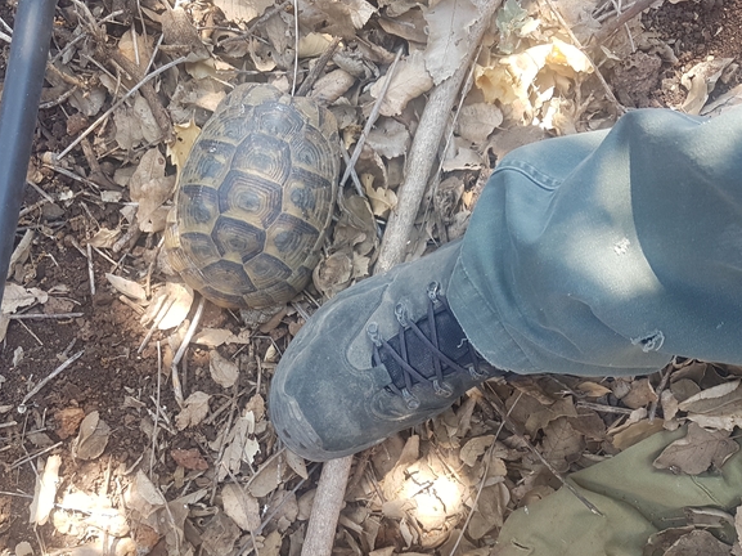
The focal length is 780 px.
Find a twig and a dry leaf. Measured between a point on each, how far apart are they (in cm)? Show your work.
Twig: at (484, 476), depth ≈ 60.7 cm
Dry leaf: at (727, 406), depth ≈ 56.9 cm
Difference in the image plane ≈ 18.0 cm
Depth difference = 60.7 - 56.9 = 3.8 cm
Distance = √(difference in the image plane² + depth difference²) = √(18.0² + 3.8²) = 18.4 cm
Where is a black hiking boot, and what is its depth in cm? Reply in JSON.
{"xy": [374, 362], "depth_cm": 53.7}
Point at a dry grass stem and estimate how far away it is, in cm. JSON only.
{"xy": [118, 104], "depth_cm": 66.9}
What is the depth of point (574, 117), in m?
0.621
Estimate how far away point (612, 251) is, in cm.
36.7
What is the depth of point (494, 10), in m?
0.614
